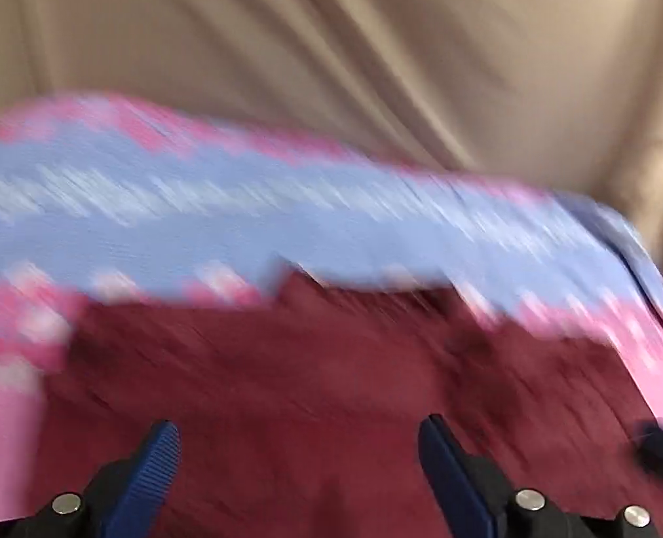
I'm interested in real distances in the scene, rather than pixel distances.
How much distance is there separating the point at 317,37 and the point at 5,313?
464 mm

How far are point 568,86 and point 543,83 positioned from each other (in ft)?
0.20

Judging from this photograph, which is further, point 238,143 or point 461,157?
point 461,157

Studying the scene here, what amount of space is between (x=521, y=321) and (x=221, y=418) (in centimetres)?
38.3

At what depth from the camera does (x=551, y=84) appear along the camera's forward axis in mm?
531

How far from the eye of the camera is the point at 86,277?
328 mm

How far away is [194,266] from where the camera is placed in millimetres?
384

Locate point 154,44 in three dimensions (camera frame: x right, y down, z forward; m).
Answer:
(-0.216, -0.295, 0.421)

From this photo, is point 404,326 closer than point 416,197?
Yes

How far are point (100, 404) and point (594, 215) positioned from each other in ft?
2.62

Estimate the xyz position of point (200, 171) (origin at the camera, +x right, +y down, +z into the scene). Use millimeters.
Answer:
(-168, -131, 496)

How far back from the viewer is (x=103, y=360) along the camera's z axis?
239 millimetres

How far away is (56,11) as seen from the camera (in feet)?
1.14

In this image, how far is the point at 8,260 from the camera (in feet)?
1.01

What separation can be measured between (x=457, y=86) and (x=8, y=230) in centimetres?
60.7

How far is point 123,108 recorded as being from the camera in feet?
1.48

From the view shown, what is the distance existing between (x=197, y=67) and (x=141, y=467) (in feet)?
1.67

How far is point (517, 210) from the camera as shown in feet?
2.09

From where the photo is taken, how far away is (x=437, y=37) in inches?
18.19

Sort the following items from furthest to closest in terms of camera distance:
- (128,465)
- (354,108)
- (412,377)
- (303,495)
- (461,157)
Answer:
(461,157), (354,108), (412,377), (303,495), (128,465)

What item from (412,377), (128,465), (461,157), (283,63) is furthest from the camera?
(461,157)

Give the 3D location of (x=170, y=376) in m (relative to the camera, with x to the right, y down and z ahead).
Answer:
(-0.107, 0.070, 0.245)
